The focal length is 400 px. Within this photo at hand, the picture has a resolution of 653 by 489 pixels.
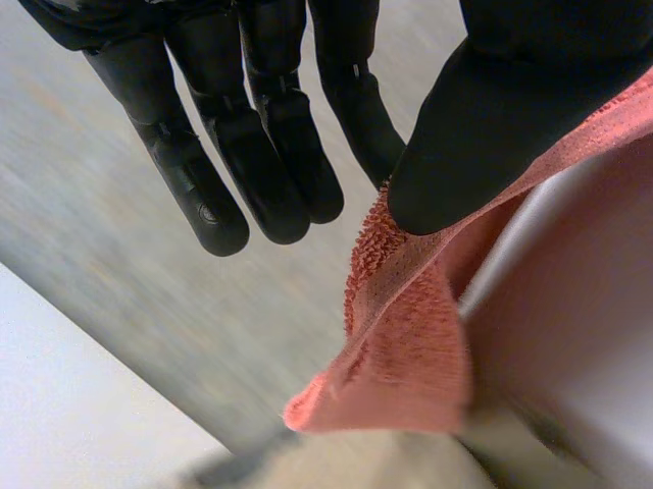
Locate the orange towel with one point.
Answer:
(398, 336)

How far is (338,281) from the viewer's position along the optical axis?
624mm

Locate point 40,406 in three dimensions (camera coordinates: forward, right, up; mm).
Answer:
(455, -329, -183)

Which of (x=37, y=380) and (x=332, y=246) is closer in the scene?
(x=37, y=380)

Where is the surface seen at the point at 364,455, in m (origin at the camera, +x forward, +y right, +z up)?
(0.273, 0.026, -0.143)

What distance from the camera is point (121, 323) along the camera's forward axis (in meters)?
0.600

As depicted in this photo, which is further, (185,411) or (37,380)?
(185,411)

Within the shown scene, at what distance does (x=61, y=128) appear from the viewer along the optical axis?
0.572 meters

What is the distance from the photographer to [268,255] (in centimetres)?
61.2

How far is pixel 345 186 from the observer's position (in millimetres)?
615

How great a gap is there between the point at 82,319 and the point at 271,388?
0.995 feet

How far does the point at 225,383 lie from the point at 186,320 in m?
0.117

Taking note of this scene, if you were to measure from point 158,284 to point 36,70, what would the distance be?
349 millimetres

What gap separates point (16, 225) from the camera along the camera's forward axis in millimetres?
577

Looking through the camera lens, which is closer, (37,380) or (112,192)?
(37,380)

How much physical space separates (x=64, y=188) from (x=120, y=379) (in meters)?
0.289

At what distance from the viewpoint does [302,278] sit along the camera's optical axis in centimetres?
61.9

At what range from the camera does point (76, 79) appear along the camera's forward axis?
569 mm
